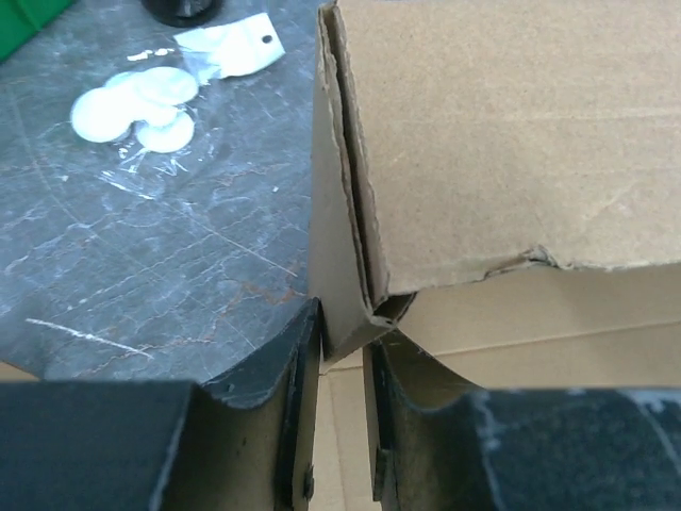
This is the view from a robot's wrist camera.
Which is closest to the camera between the spot at pixel <281, 285> and the spot at pixel <413, 126>? The spot at pixel <413, 126>, I think.
Between the spot at pixel <392, 238> and the spot at pixel <421, 33>, how far is it in m? 0.043 m
Would the spot at pixel <527, 94> be more than 0.041 m from the camera in this shot? (yes/no) yes
Estimate the real-world distance between the spot at pixel <527, 94> and the spot at pixel <413, 126>. Answer in m. Estimated: 0.023 m.
distance camera the spot at pixel <392, 238>
Answer in m. The depth is 0.067 m.
Say the depth of the spot at pixel <275, 38>. Answer in m. 0.293 m.
Report the depth value at the spot at pixel <648, 336>. Answer in m. That's 0.263 m.
Could you estimate how far the spot at pixel <421, 33> is from the camera in m? The camera is 0.081 m from the spot at pixel <421, 33>.
